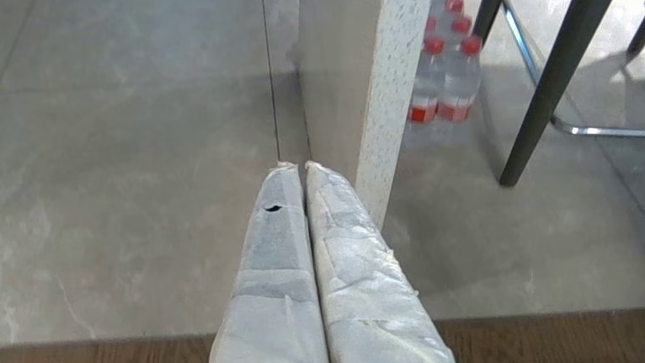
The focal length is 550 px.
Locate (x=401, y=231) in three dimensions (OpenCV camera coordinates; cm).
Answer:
(12.9, 8.6, 95.1)

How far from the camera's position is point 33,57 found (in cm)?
123.5

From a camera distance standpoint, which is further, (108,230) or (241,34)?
(241,34)

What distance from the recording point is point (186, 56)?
126.7cm

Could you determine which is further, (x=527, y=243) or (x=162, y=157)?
(x=162, y=157)

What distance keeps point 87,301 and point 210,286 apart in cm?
19.2

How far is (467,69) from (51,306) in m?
0.789

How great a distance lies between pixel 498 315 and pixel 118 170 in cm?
70.2

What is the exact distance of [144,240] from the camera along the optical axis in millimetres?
896

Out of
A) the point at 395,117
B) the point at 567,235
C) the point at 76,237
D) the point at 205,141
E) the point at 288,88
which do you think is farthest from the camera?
the point at 288,88

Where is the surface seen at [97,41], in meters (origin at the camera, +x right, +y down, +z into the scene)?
(-0.547, -0.339, 1.290)

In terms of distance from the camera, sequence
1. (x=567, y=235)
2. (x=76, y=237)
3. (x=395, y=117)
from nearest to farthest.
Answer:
(x=395, y=117), (x=76, y=237), (x=567, y=235)

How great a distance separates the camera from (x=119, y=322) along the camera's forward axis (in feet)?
2.584

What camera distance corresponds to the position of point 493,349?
81.5 centimetres

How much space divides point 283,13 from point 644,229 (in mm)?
917

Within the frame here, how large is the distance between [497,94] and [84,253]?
88.8 centimetres

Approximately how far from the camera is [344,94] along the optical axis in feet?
2.157

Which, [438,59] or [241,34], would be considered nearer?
[438,59]

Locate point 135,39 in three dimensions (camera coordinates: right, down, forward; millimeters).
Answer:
(-457, -346, 1307)

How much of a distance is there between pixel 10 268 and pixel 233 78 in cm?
61.2

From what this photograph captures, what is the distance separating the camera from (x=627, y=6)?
4.886 feet

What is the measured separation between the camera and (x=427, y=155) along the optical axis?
1.081 metres

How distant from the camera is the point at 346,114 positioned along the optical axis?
65.2 centimetres
